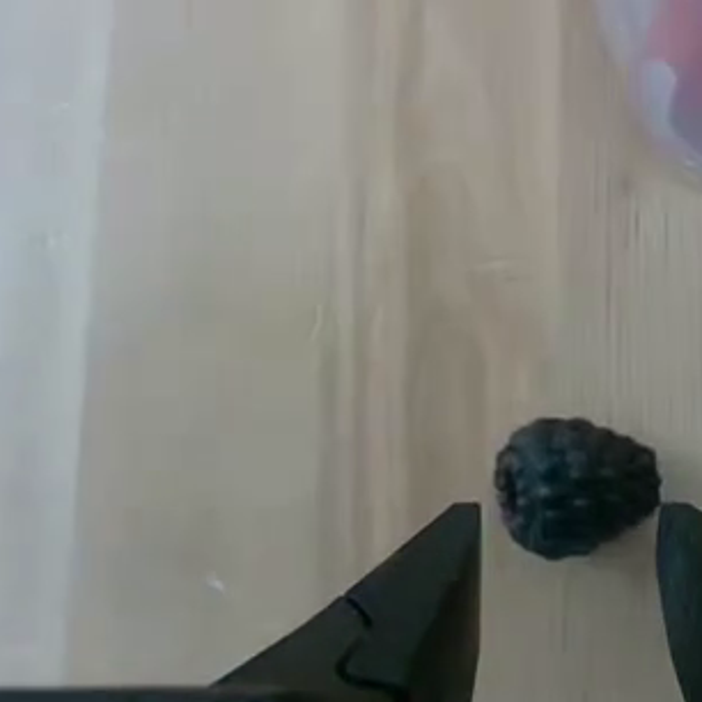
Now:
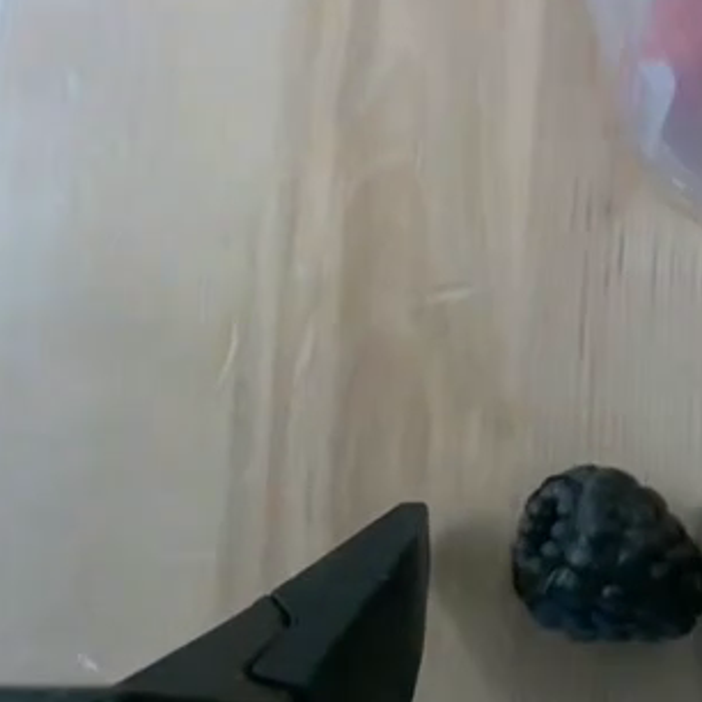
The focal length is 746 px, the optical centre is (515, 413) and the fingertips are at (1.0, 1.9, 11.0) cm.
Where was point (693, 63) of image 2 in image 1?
[690, 62]
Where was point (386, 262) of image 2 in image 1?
[442, 243]
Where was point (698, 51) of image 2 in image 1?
[693, 52]
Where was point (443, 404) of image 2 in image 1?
[496, 357]
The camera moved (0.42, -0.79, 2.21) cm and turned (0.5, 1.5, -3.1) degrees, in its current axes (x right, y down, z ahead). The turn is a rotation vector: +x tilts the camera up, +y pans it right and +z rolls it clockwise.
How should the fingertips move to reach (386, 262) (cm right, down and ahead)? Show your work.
Same point in image 1: (442, 243)
Lens distortion: small
With the camera's turn undone = (442, 243) rotated by (-0.5, -1.5, 3.1) degrees = (432, 245)
Disparity in x = 432 − 386 = 46 px
Pixels from centre = 432 − 515 = -83 px
Depth = (focal length × move right − pixels from centre × move ahead) / disparity = (746 × 0.42 − (-83) × 2.21) / 46 = (313.32 − (-183.43)) / 46 = 496.75 / 46 = 10.8 cm
Right of the camera = (x − centre x) × depth / focal length = (386 − 515) × 10.8 / 746 = -1.9 cm
Down from the camera = (y − centre y) × depth / focal length = (262 − 413) × 10.8 / 746 = -2.2 cm
Offset = (right, down, depth) − fingertips = (-1.9, -2.2, 10.8) − (1.0, 1.9, 11.0) = (-2.9, -4.1, -0.2) cm
Between the fingers? no
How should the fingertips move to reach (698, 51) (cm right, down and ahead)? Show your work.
Same point in image 1: (693, 52)
Lens distortion: small, but the point shifts too little to triangulate reliably
Estimated depth ≈ 9.6 cm
Right of the camera = (x − centre x) × depth / focal length = (698 − 515) × 9.6 / 746 = 2.4 cm
Down from the camera = (y − centre y) × depth / focal length = (51 − 413) × 9.6 / 746 = -4.7 cm
Offset = (right, down, depth) − fingertips = (2.4, -4.7, 9.6) − (1.0, 1.9, 11.0) = (1.4, -6.6, -1.4) cm
Between the fingers? no
